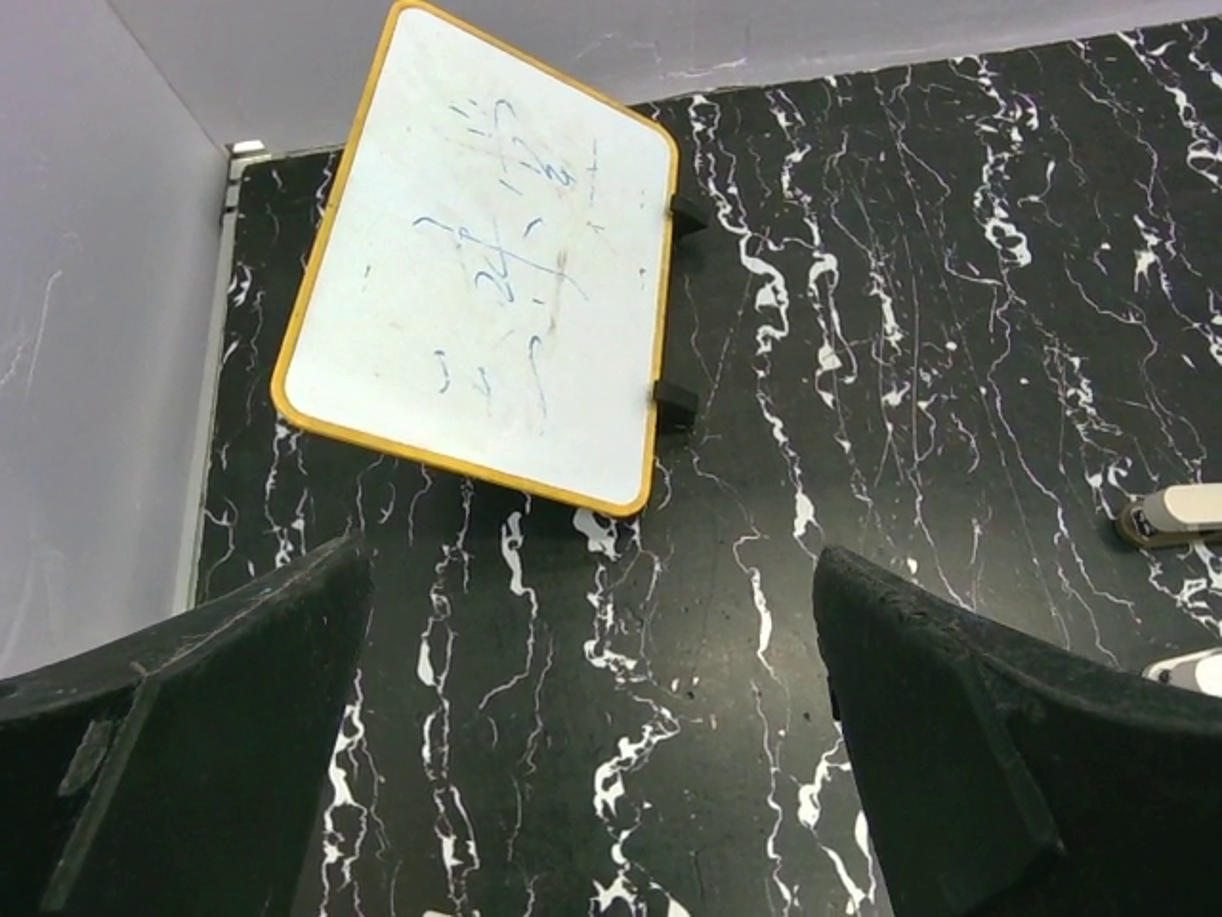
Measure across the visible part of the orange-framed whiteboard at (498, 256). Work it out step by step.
Real size ≈ 21.1 cm
Edges: (327, 205), (665, 307)
Size in the image = sqrt((665 - 327)^2 + (307 - 205)^2) = 353 px
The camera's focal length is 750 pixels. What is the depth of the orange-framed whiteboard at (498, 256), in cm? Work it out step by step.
Depth = focal length * real size / size in the image = 750 * 21.1 / 353 = 44.8 cm
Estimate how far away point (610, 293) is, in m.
0.47
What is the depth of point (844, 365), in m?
0.49
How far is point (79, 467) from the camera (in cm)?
43.9
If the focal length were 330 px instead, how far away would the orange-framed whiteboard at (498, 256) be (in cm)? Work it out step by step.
Depth = focal length * real size / size in the image = 330 * 21.1 / 353 = 19.7 cm
